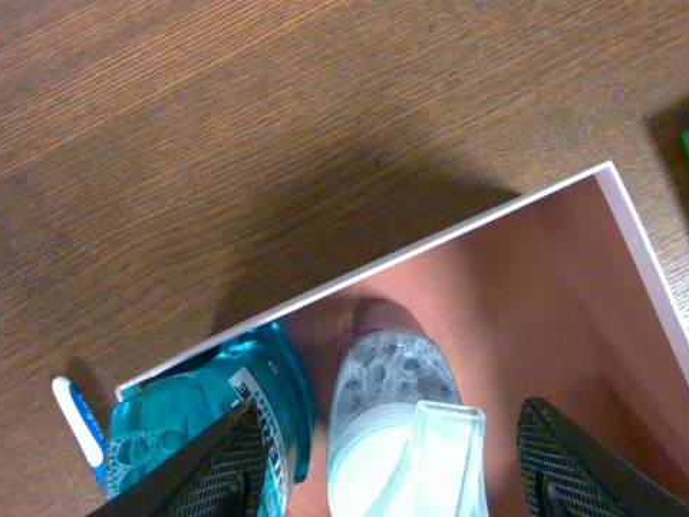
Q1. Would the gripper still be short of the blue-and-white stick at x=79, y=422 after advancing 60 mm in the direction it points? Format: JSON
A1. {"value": true}

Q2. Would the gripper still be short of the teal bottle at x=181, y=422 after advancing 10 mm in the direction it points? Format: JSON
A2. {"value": true}

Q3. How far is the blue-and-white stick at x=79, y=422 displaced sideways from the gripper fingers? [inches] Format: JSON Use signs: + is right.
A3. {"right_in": -6.3}

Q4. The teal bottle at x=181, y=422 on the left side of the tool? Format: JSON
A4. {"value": true}

